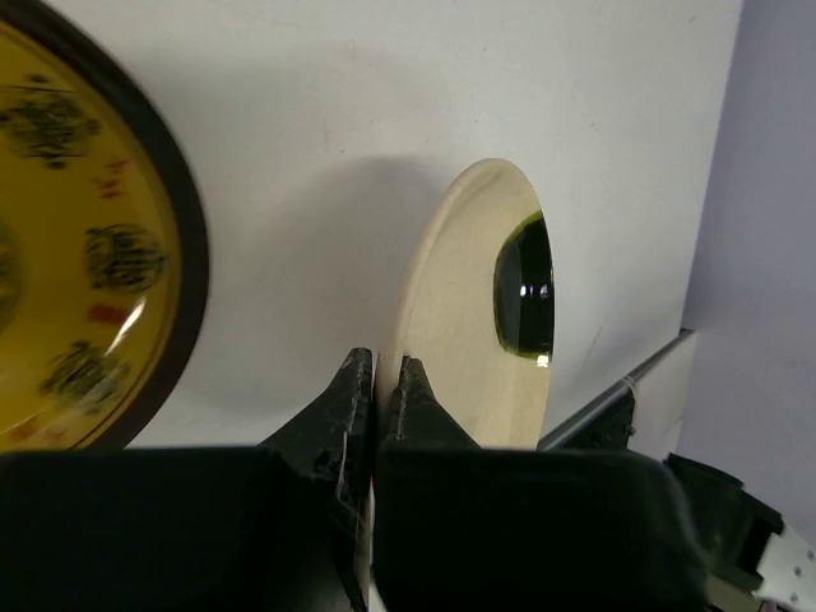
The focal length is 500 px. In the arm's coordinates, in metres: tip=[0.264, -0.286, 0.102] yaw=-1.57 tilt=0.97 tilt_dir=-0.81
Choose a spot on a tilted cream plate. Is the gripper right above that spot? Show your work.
Tilted cream plate: at (467, 319)
Spot straight below the gripper: (252, 314)
Offset right in the picture: about 0.058 m
Offset up in the picture: about -0.001 m
Picture right, in the arm's axes = (cos(yaw), sin(yaw)) = (cos(-1.57), sin(-1.57)) = (0.001, -1.000)
Picture up, in the arm's axes = (-sin(yaw), cos(yaw)) = (1.000, 0.001)
Move = offset right * picture right + offset up * picture up = 0.058 * (0.001, -1.000) + (-0.001) * (1.000, 0.001) = (-0.001, -0.058) m
Goal = tip + move = (0.264, -0.286) + (-0.001, -0.058) = (0.263, -0.344) m
Length of the move = sqrt((-0.001)^2 + (-0.058)^2) = 0.058 m
Lined up (within 0.02 m)? 0.058 >= 0.02, so no
